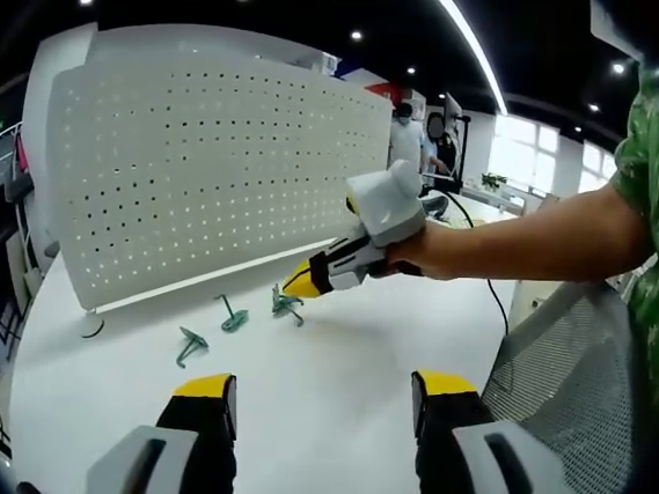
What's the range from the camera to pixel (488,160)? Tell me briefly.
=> The camera is 4449 mm from pixel (488,160).
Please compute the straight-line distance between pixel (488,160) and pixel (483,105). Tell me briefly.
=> I'd say 1302 mm.
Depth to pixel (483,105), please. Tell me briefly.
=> Maybe 4040 mm.
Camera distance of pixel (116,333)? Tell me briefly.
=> 222 mm or so.
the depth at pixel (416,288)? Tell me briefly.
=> Depth: 418 mm.
